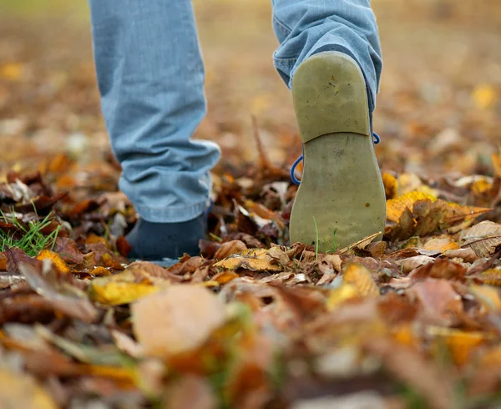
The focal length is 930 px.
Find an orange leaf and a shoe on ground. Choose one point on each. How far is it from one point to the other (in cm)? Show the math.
Orange leaf: at (54, 260), depth ≈ 101.8 cm
Shoe on ground: at (335, 156), depth ≈ 104.1 cm
Difference in the image plane ≈ 32.9 cm
Depth difference = 104.1 - 101.8 = 2.3 cm
Total distance = √(difference in the image plane² + depth difference²) = √(32.9² + 2.3²) = 33.0 cm
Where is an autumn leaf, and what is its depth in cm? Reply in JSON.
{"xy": [424, 214], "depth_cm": 112.7}
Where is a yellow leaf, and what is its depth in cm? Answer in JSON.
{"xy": [177, 320], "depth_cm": 78.6}
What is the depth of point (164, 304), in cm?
80.0
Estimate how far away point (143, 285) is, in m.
0.884
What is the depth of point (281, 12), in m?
1.080
